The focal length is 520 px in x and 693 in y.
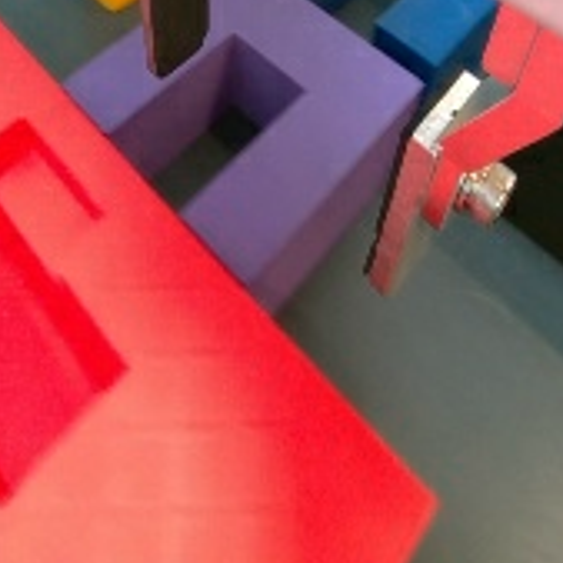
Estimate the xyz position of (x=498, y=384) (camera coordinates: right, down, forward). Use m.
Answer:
(0.073, 0.026, 0.183)

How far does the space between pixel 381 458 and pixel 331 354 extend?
0.234ft

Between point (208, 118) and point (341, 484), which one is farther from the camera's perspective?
point (208, 118)

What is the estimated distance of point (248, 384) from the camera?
0.118 m

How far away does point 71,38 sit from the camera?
24.8 centimetres

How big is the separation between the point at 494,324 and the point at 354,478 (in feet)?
0.344

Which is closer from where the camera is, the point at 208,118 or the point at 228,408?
the point at 228,408

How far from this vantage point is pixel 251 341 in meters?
0.122

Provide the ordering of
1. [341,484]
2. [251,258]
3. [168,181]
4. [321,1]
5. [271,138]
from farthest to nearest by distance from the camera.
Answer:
[321,1] → [168,181] → [271,138] → [251,258] → [341,484]

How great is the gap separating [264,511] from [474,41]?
0.627ft

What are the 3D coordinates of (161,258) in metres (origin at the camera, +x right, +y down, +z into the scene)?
(-0.030, -0.004, 0.130)

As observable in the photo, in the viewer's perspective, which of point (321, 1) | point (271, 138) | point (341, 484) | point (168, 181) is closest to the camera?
point (341, 484)

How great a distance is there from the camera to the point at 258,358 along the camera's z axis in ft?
0.395

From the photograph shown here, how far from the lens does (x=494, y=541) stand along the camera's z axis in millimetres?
161

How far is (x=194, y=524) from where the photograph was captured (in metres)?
0.104

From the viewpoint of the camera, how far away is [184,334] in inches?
4.80

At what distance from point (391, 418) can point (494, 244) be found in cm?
7.3

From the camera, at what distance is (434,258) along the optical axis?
8.05 inches

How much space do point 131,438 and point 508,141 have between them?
88 mm

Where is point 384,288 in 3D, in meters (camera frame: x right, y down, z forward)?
(0.027, 0.001, 0.142)

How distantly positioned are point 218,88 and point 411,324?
0.107 metres

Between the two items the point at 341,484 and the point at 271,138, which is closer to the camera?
the point at 341,484

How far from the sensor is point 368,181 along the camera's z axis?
202 mm
